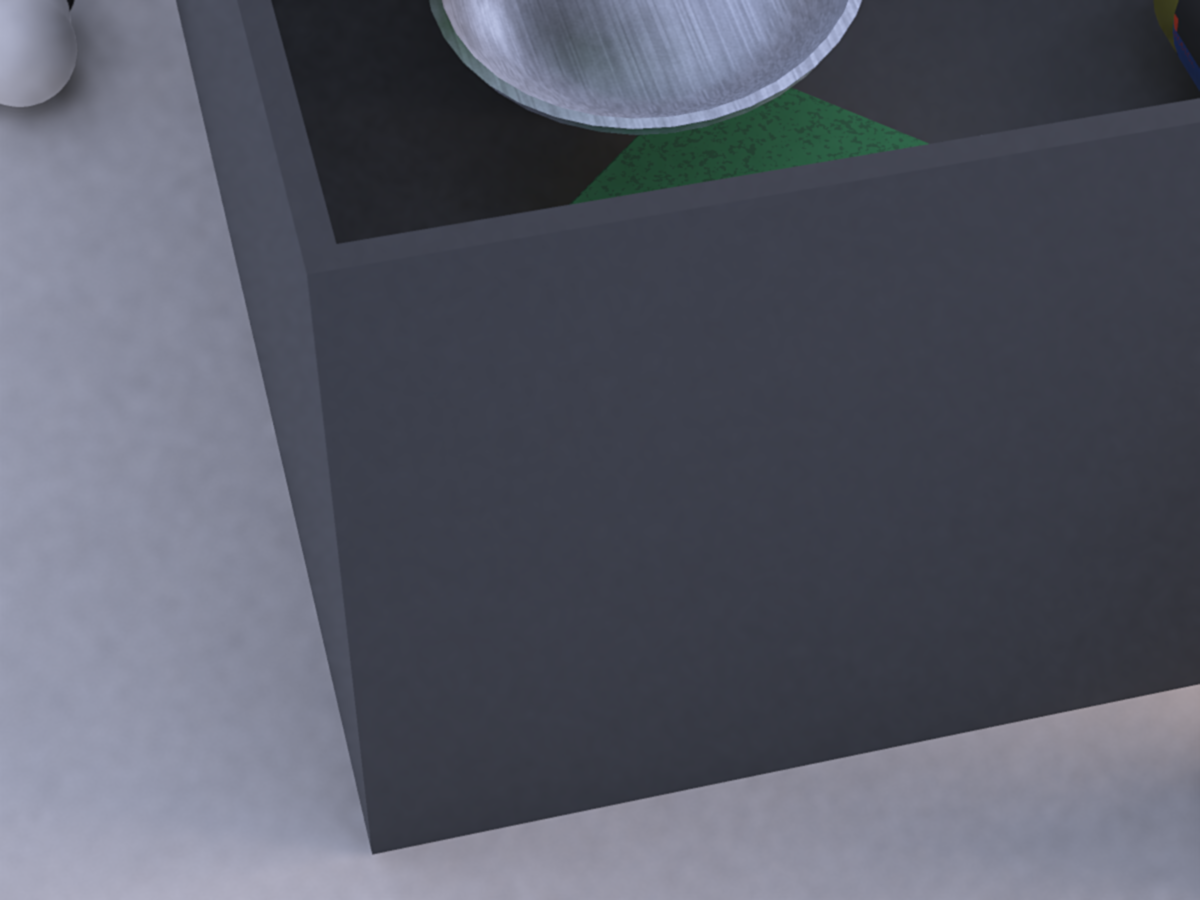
Prompt: What distance is pixel x=177, y=43 from the camera at? Answer in m. Leave out the unit.
Response: 0.769

Prompt: How far is pixel x=539, y=721 from pixel x=200, y=895? Answer in m. Leave out the unit.
Response: 0.082

Prompt: From where the camera is, is pixel x=213, y=499 the more distant one compared to pixel x=887, y=525?
Response: yes

